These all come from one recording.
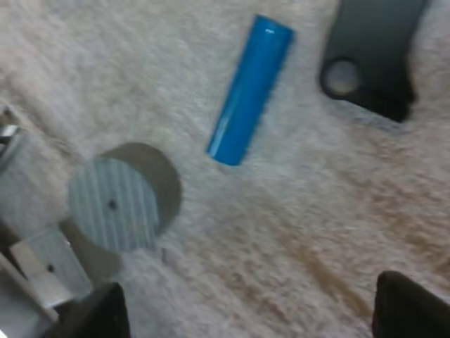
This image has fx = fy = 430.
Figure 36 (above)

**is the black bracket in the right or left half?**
right

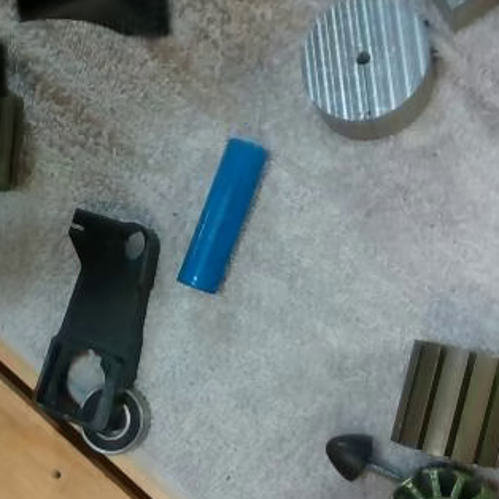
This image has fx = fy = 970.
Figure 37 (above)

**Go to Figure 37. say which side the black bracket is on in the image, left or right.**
left

